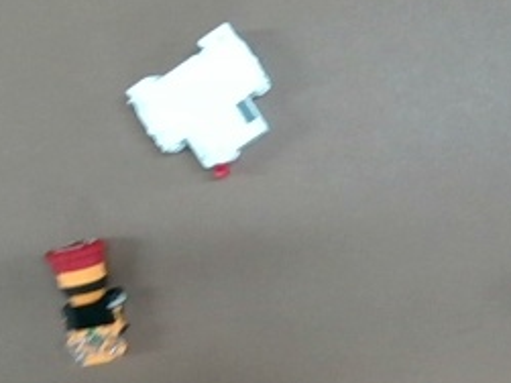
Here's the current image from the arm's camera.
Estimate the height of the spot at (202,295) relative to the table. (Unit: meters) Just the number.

0.000

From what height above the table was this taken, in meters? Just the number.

0.519

